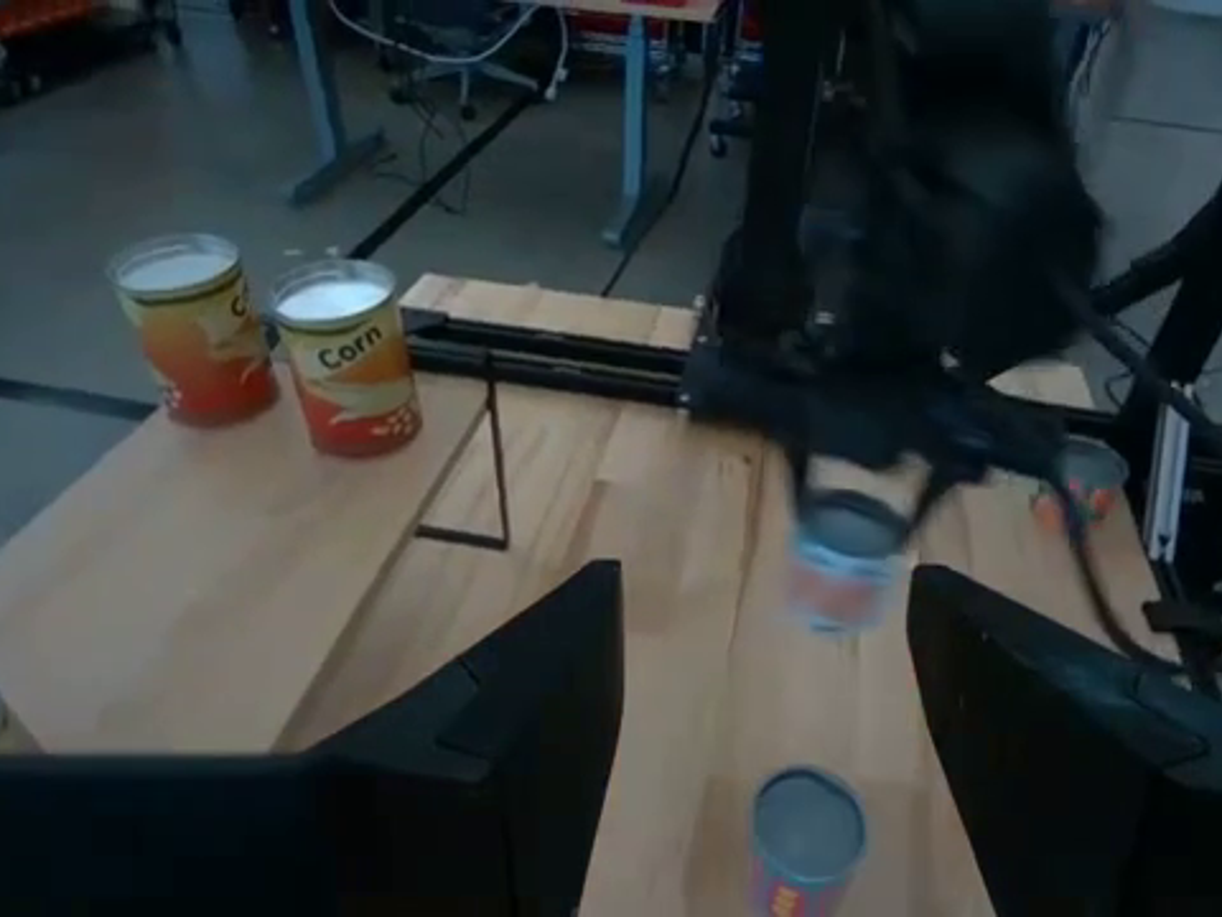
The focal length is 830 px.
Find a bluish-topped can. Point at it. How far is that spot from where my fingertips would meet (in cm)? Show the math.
Where the fingertips would meet: at (784, 610), depth ~ 11.0 cm
Bluish-topped can: at (808, 803), depth ~ 45.6 cm
Forward = object depth - fingertip depth = 45.6 - 11.0 = 34.6 cm
Right of the fingertips ~ 4.6 cm
Down from the fingertips ~ 16.8 cm
Total distance = sqrt(forward**2 + right**2 + down**2) = sqrt(34.6**2 + 4.6**2 + 16.8**2) = 38.7 cm
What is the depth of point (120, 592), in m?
0.41
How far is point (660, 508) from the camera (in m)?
0.71
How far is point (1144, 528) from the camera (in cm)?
72.1
